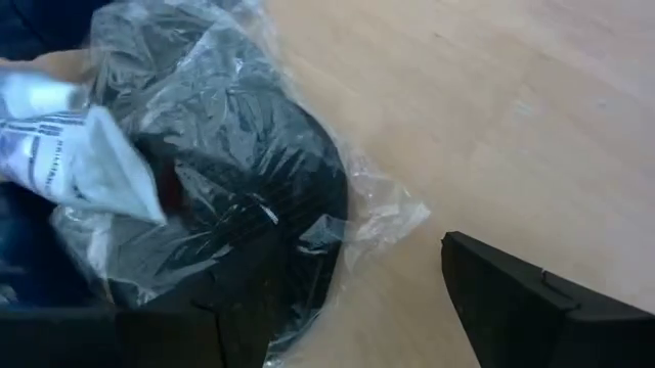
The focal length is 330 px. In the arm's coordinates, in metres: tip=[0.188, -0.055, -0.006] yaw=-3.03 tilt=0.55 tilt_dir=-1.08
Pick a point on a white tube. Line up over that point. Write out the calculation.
White tube: at (77, 153)
Going straight down, the gripper lands at: (363, 242)
Offset right in the image ≈ -0.094 m
Offset up in the image ≈ 0.031 m
Image right, in the arm's axes = (cos(yaw), sin(yaw)) = (cos(-3.03), sin(-3.03)) = (-0.994, -0.111)
Image up, in the arm's axes = (-sin(yaw), cos(yaw)) = (0.111, -0.994)
Move = offset right · image right + offset up · image up = -0.094 · (-0.994, -0.111) + 0.031 · (0.111, -0.994) = (0.097, -0.020) m
New position = tip + move = (0.188, -0.055) + (0.097, -0.020) = (0.285, -0.075) m
Distance to move = √(0.097² + (-0.020)²) = 0.099 m
Lined up to begin with (within 0.02 m)? 0.099 ≥ 0.02, so no
